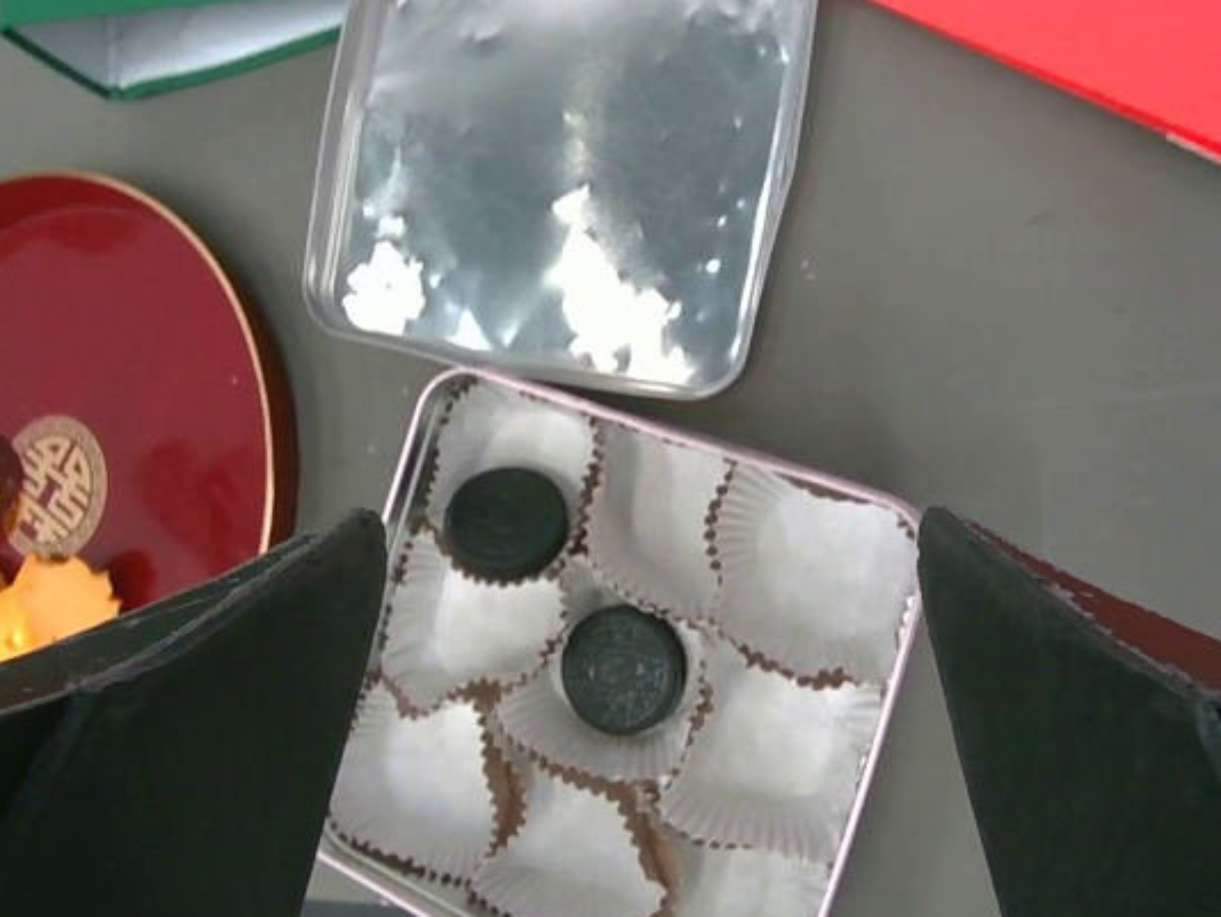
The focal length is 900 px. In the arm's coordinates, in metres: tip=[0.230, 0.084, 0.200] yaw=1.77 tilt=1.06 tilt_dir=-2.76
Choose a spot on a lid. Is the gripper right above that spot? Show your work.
Lid: pixel (563, 129)
Going straight down, the gripper lands at: (805, 536)
Gap right in the image ≈ -0.091 m
Gap up in the image ≈ 0.158 m
Image right, in the arm's axes = (cos(yaw), sin(yaw)) = (cos(1.77), sin(1.77)) = (-0.198, 0.980)
Image up, in the arm's axes = (-sin(yaw), cos(yaw)) = (-0.980, -0.198)
Move = gap right × image right + gap up × image up = -0.091 × (-0.198, 0.980) + 0.158 × (-0.980, -0.198) = (-0.137, -0.120) m
New position = tip + move = (0.230, 0.084) + (-0.137, -0.120) = (0.093, -0.036) m
Distance to move = √((-0.137)² + (-0.120)²) = 0.182 m
Lined up (within 0.02 m)? 0.182 ≥ 0.02, so no
